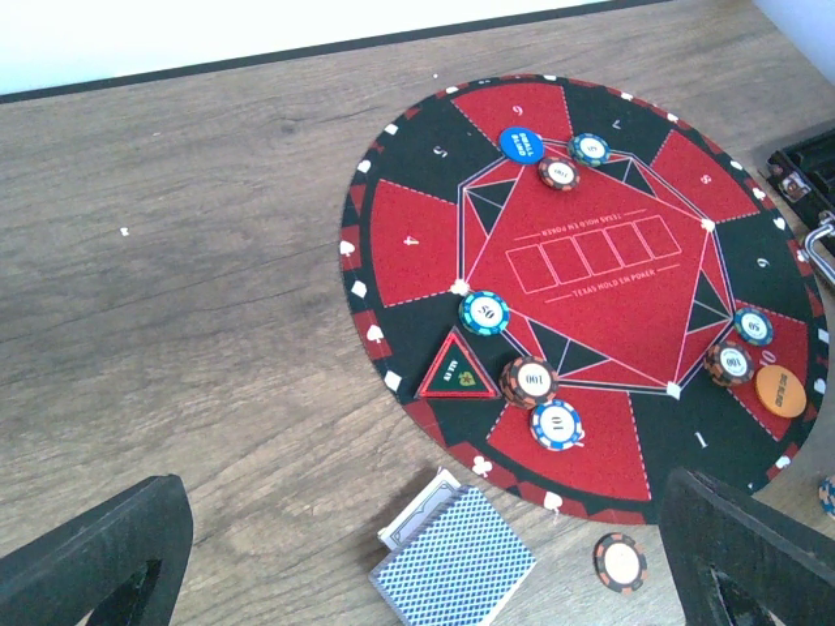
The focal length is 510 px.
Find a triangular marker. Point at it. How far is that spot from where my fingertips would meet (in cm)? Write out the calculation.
Where the fingertips would meet: pixel (425, 503), depth ≈ 9.5 cm
Triangular marker: pixel (457, 374), depth ≈ 41.1 cm
Ahead = object depth - fingertip depth = 41.1 - 9.5 = 31.6 cm
Right of the fingertips ≈ 2.7 cm
Down from the fingertips ≈ 1.1 cm
Total distance = sqrt(ahead^2 + right^2 + down^2) = sqrt(31.6^2 + 2.7^2 + 1.1^2) = 31.7 cm
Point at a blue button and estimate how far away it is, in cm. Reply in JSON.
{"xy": [519, 144], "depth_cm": 53.5}
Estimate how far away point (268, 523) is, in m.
0.347
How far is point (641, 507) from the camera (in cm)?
39.5
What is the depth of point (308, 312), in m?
0.418
